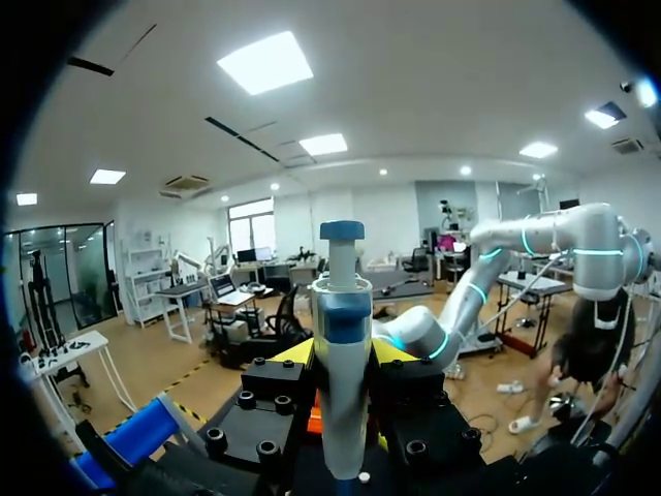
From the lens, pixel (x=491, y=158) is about 3.1 metres away.
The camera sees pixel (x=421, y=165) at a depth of 3.8 metres.
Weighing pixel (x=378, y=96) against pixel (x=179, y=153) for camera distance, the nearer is pixel (x=378, y=96).
